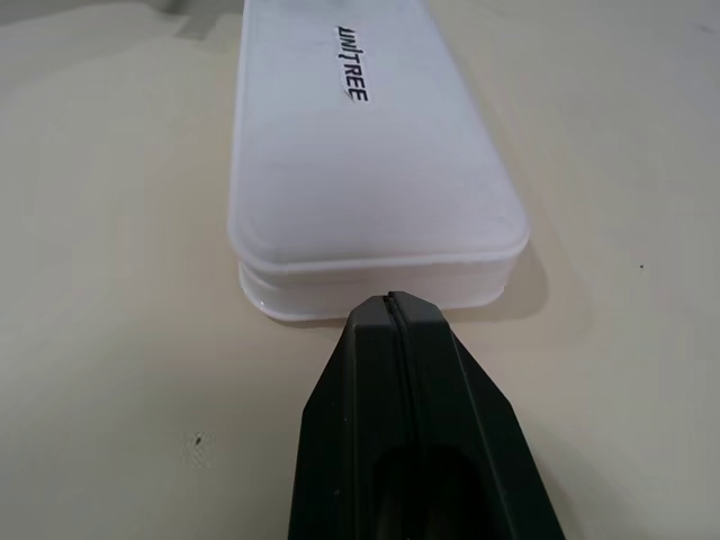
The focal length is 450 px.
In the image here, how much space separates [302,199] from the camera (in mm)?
102

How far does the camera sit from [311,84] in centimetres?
12.9

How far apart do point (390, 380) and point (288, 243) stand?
42 mm

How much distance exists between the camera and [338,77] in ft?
0.436

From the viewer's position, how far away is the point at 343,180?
0.107 metres

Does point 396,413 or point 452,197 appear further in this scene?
point 452,197

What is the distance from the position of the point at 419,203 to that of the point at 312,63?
0.209 ft

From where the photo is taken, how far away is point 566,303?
0.405 feet

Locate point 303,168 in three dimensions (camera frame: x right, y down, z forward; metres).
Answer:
(-0.012, -0.025, 0.108)

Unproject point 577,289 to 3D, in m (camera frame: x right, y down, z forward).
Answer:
(0.064, 0.006, 0.126)

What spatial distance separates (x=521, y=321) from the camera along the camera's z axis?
0.120 m

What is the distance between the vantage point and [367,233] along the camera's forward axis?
0.322 feet

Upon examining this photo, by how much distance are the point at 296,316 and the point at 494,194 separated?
0.058m

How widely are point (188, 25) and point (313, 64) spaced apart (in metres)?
0.106

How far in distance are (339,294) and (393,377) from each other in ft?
0.122

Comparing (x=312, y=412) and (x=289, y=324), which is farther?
(x=289, y=324)

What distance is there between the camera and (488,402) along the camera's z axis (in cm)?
6.3

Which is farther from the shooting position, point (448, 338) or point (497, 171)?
point (497, 171)

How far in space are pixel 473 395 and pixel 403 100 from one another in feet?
0.309

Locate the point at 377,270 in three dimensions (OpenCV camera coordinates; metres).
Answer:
(0.005, 0.000, 0.098)

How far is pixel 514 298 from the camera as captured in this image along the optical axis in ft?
0.406
